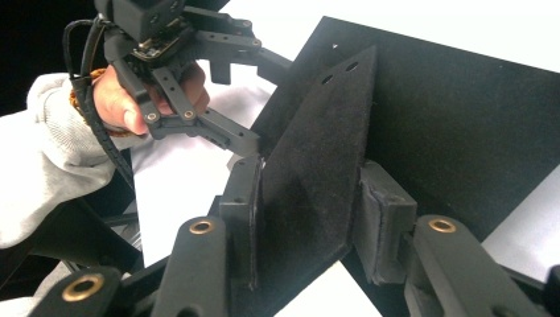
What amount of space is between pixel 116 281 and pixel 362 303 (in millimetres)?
108

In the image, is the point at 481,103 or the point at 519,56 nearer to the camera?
the point at 481,103

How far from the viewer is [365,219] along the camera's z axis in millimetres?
76

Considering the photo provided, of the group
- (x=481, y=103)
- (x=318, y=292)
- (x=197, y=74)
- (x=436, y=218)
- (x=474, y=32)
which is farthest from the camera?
(x=197, y=74)

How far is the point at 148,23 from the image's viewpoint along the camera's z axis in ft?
0.615

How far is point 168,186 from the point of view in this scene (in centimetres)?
26.5

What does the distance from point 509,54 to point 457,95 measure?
97 millimetres

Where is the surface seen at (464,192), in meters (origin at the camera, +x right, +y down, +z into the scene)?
(0.058, 0.011, 0.090)

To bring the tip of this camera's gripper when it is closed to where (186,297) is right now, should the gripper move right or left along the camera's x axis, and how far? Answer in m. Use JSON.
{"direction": "left", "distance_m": 0.025}

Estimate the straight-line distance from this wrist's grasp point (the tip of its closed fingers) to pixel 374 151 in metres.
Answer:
0.036

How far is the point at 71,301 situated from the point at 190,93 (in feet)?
0.720

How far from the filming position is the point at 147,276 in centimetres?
6.1

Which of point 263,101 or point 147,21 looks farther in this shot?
point 263,101

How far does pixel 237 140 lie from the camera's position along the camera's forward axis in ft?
0.621

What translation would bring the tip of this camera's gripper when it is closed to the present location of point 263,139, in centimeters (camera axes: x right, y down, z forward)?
(-2.0, -1.9, 8.5)

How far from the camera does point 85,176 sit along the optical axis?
0.296m

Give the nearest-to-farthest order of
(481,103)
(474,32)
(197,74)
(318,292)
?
(481,103) → (318,292) → (474,32) → (197,74)

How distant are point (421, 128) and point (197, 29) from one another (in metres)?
0.209

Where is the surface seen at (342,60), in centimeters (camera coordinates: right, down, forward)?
(3.9, -6.1, 17.8)

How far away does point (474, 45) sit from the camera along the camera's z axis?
0.588ft

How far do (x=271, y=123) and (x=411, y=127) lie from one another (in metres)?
0.105

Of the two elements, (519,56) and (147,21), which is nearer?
(519,56)

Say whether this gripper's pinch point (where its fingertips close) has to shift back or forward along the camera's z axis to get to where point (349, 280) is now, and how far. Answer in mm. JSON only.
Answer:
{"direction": "forward", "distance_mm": 24}

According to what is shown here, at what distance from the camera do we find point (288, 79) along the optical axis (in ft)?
0.690

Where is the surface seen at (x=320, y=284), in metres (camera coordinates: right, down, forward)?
(0.020, 0.063, 0.142)

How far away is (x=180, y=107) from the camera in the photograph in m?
0.189

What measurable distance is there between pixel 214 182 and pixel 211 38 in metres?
0.116
